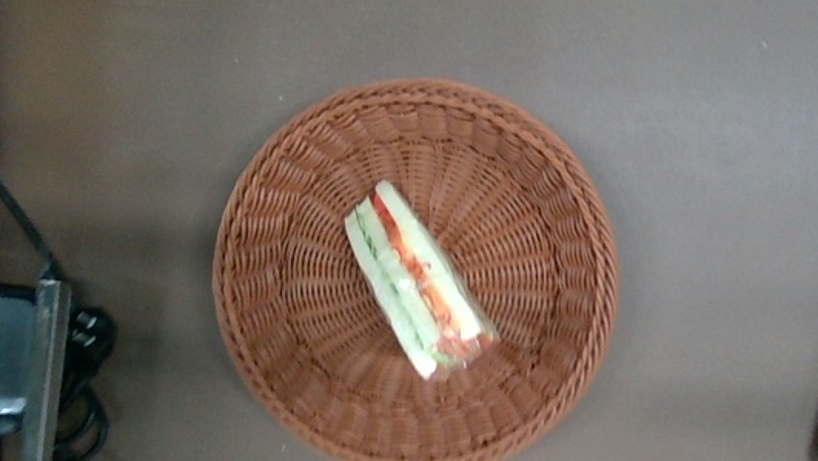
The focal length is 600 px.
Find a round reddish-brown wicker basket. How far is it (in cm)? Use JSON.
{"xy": [304, 184], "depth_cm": 45.1}
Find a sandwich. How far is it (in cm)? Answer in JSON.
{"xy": [416, 282], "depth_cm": 38.5}
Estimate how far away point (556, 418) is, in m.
0.452
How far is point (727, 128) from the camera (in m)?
0.464
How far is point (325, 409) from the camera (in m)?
0.475
